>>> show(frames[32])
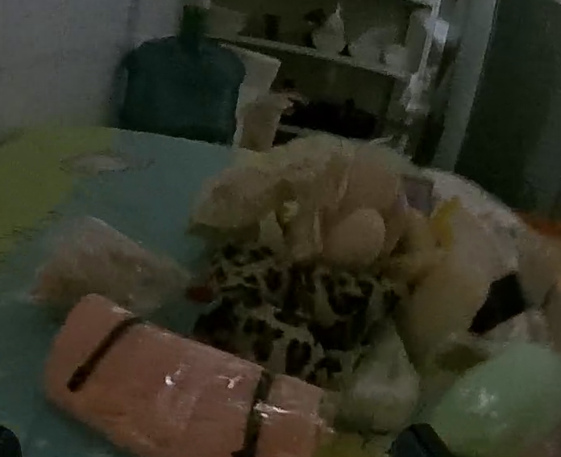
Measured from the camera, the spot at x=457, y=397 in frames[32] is 17.2 cm away.
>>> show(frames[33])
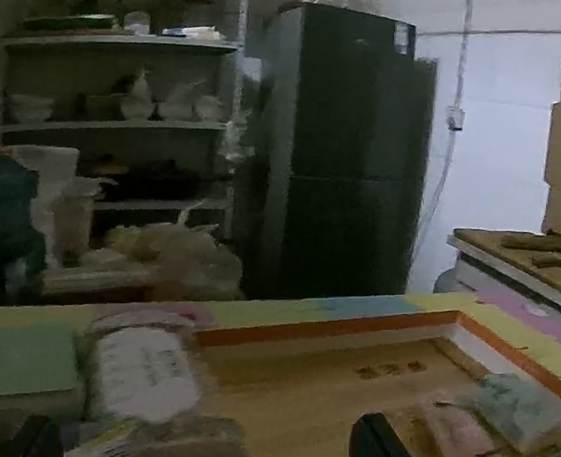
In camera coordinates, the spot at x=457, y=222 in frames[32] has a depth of 23.1 cm.
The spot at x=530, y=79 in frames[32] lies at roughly 184.8 cm from the camera.
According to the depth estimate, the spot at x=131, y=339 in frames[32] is 14.9 cm from the camera.
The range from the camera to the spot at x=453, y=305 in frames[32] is 20.8 cm.
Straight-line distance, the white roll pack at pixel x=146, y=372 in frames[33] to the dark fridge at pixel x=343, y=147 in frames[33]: 188.4 cm.
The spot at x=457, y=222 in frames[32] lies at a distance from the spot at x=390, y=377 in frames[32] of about 9.1 cm.
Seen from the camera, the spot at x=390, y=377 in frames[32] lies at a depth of 17.8 cm.
